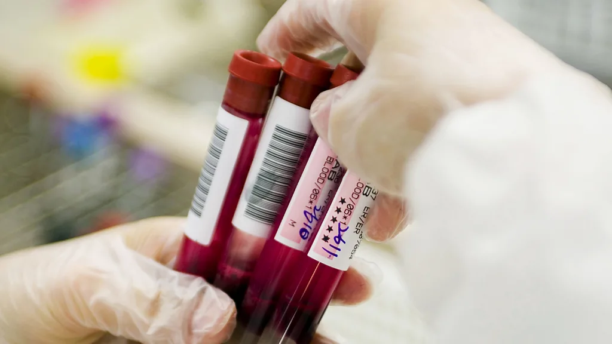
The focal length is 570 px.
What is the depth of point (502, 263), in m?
0.122
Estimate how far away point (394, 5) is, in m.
0.151
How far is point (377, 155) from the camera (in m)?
0.154
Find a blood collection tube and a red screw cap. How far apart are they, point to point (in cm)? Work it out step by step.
Blood collection tube: pixel (294, 223), depth ≈ 17.6 cm
Red screw cap: pixel (255, 68), depth ≈ 17.2 cm
Offset in the image plane ≈ 4.9 cm
Depth offset = 17.6 − 17.2 = 0.4 cm
Straight-line distance = √(offset in the image plane² + depth offset²) = √(4.9² + 0.4²) = 4.9 cm
